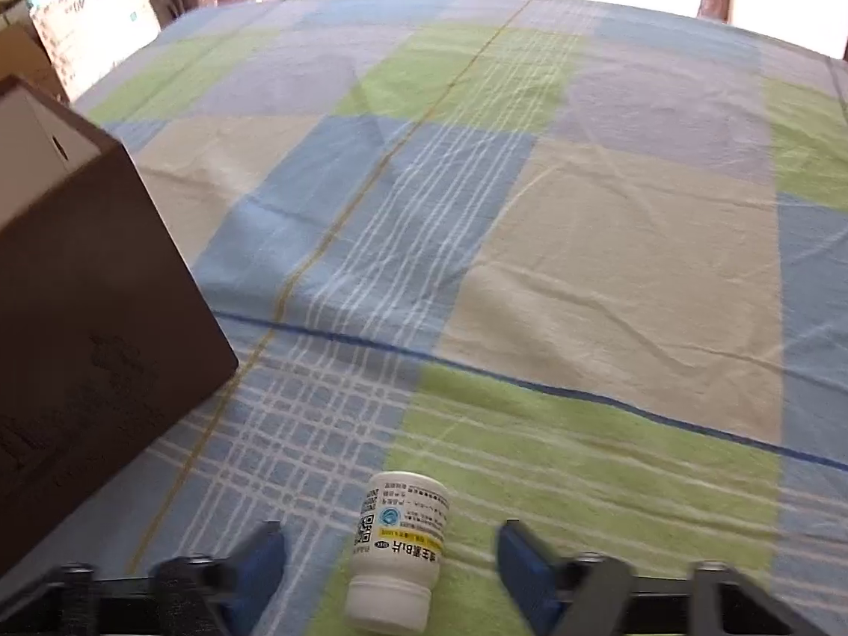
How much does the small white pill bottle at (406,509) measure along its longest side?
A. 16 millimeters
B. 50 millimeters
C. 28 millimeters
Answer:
B
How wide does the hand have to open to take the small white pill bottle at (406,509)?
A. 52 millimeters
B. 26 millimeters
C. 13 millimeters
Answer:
B
